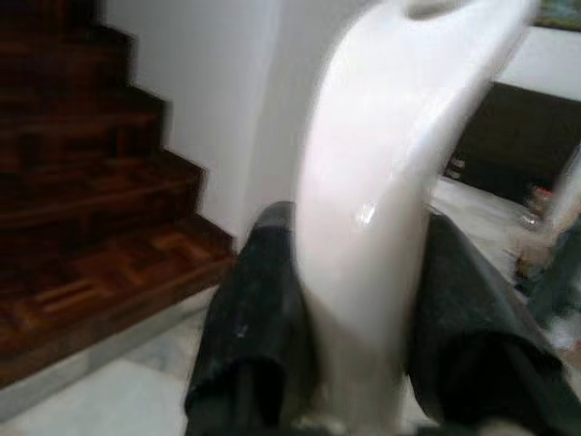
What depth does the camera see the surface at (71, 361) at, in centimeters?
Around 85.4 cm.
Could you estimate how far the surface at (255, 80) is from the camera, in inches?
Around 38.9 in.
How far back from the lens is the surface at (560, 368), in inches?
Around 2.9 in.
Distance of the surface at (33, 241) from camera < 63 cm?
No.
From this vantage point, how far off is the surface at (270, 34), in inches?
Around 36.5 in.
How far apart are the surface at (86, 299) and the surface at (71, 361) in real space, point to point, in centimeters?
Around 14.2 cm.
